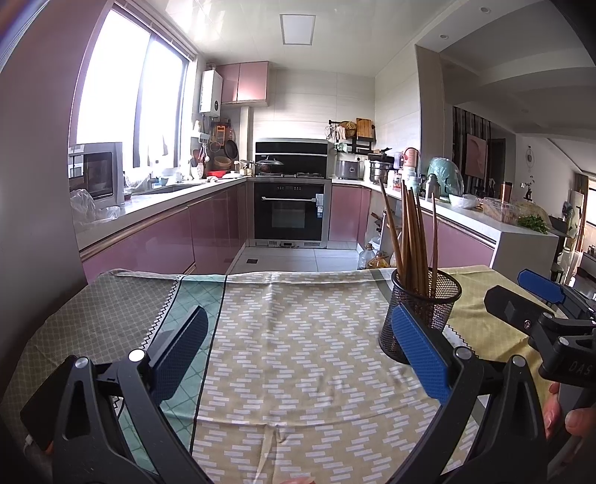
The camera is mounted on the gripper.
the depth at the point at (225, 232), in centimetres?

I'd say 173.2 cm.

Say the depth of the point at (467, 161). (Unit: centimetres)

Maybe 271.2 cm.

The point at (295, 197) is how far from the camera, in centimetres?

Roughly 239.1 cm from the viewpoint.

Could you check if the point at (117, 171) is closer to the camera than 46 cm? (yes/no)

No

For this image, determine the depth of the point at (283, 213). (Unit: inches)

About 96.5 in.

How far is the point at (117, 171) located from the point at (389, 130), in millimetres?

The distance is about 2448 mm.

